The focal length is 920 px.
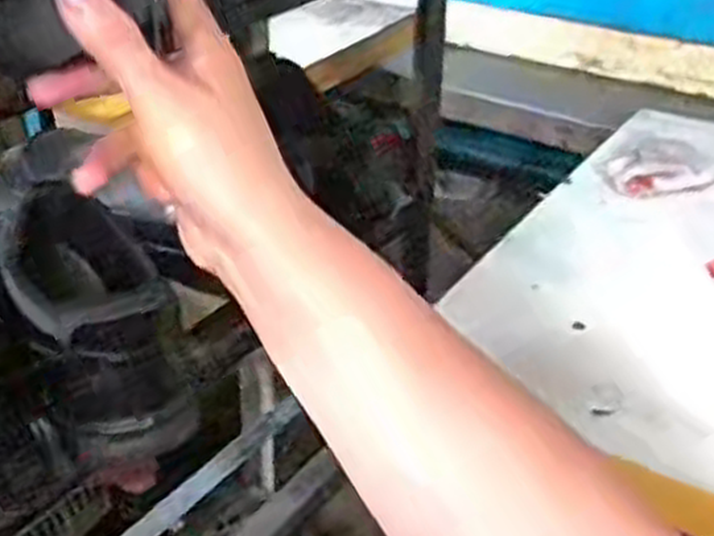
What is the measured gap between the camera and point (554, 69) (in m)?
1.310

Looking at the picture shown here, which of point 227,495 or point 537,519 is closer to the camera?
point 537,519

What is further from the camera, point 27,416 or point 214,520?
point 214,520

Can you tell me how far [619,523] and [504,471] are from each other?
0.048m

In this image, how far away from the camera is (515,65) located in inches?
52.56

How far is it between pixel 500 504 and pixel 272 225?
0.466ft

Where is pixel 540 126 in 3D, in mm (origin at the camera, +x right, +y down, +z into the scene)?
(225, -175, 1148)

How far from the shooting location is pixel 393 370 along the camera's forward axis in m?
0.369

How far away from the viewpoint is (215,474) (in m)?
0.787

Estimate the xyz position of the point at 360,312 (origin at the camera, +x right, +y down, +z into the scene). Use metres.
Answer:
(0.001, 0.018, 0.370)

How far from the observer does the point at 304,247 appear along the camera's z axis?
0.368 metres

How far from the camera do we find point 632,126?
39.78 inches

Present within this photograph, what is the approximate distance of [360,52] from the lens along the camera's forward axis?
120.9cm

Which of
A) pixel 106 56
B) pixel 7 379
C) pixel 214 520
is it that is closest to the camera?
pixel 106 56

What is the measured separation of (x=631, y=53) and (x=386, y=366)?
973mm

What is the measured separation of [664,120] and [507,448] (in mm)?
700

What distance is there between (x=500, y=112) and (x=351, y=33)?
23.0 cm

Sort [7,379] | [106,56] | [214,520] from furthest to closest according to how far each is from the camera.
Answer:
[214,520]
[7,379]
[106,56]

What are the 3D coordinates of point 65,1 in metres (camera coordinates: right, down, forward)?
(-0.112, -0.102, 0.348)

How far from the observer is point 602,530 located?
14.58 inches

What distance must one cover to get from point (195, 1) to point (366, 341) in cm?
17.1

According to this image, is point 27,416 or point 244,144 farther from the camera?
point 27,416

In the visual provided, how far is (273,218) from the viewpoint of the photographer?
0.367 m
